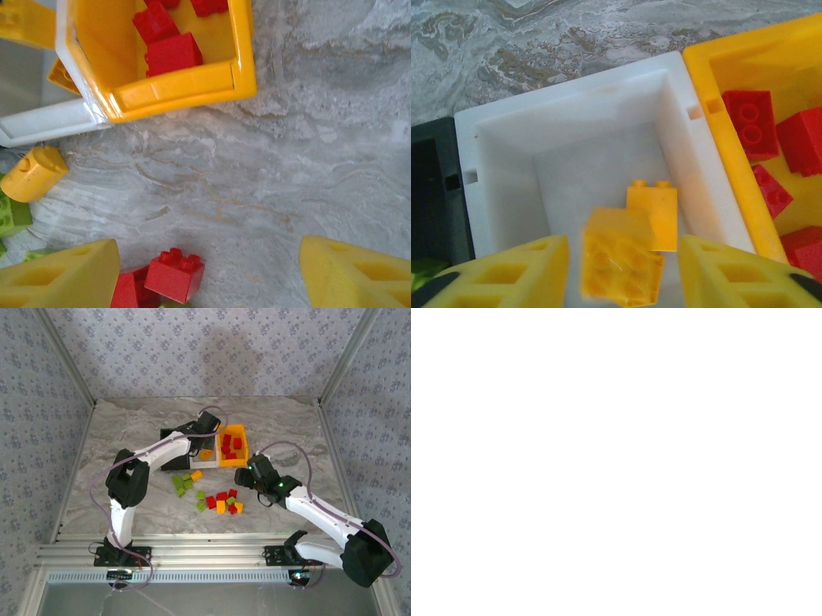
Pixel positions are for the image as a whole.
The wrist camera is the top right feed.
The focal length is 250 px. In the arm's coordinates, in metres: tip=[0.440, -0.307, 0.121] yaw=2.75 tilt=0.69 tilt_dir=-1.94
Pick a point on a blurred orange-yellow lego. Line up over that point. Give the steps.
Blurred orange-yellow lego: at (620, 263)
Where the gripper would land: (624, 238)
Error right in the picture: about -0.003 m
Error up in the picture: about -0.013 m
Picture right, in the arm's axes = (cos(yaw), sin(yaw)) = (cos(2.75), sin(2.75)) = (-0.924, 0.382)
Picture up, in the arm's axes = (-sin(yaw), cos(yaw)) = (-0.382, -0.924)
Move = error right * picture right + error up * picture up = -0.003 * (-0.924, 0.382) + (-0.013) * (-0.382, -0.924) = (0.008, 0.011) m
Target = tip + move = (0.440, -0.307) + (0.008, 0.011) = (0.448, -0.296) m
Length of the move = sqrt(0.008^2 + 0.011^2) = 0.014 m
Lined up before the move (within 0.02 m)? 0.014 < 0.02, so yes
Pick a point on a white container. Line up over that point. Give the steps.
White container: at (572, 109)
Where the gripper would land: (624, 238)
Error right in the picture: about -0.028 m
Error up in the picture: about 0.070 m
Picture right, in the arm's axes = (cos(yaw), sin(yaw)) = (cos(2.75), sin(2.75)) = (-0.924, 0.382)
Picture up, in the arm's axes = (-sin(yaw), cos(yaw)) = (-0.382, -0.924)
Move = error right * picture right + error up * picture up = -0.028 * (-0.924, 0.382) + 0.070 * (-0.382, -0.924) = (-0.001, -0.075) m
Target = tip + move = (0.440, -0.307) + (-0.001, -0.075) = (0.439, -0.382) m
Length of the move = sqrt((-0.001)^2 + (-0.075)^2) = 0.075 m
Lined up before the move (within 0.02 m)? 0.075 >= 0.02, so no
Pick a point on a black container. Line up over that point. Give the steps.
Black container: at (433, 192)
Where the gripper would land: (624, 238)
Error right in the picture: about -0.150 m
Error up in the picture: about 0.030 m
Picture right, in the arm's axes = (cos(yaw), sin(yaw)) = (cos(2.75), sin(2.75)) = (-0.924, 0.382)
Picture up, in the arm's axes = (-sin(yaw), cos(yaw)) = (-0.382, -0.924)
Move = error right * picture right + error up * picture up = -0.150 * (-0.924, 0.382) + 0.030 * (-0.382, -0.924) = (0.127, -0.085) m
Target = tip + move = (0.440, -0.307) + (0.127, -0.085) = (0.567, -0.392) m
Length of the move = sqrt(0.127^2 + (-0.085)^2) = 0.153 m
Lined up before the move (within 0.02 m)? 0.153 >= 0.02, so no
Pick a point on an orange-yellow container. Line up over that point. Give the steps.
Orange-yellow container: at (713, 84)
Where the gripper would land: (624, 238)
Error right in the picture: about 0.044 m
Error up in the picture: about 0.074 m
Picture right, in the arm's axes = (cos(yaw), sin(yaw)) = (cos(2.75), sin(2.75)) = (-0.924, 0.382)
Picture up, in the arm's axes = (-sin(yaw), cos(yaw)) = (-0.382, -0.924)
Move = error right * picture right + error up * picture up = 0.044 * (-0.924, 0.382) + 0.074 * (-0.382, -0.924) = (-0.069, -0.052) m
Target = tip + move = (0.440, -0.307) + (-0.069, -0.052) = (0.371, -0.359) m
Length of the move = sqrt((-0.069)^2 + (-0.052)^2) = 0.086 m
Lined up before the move (within 0.02 m)? 0.086 >= 0.02, so no
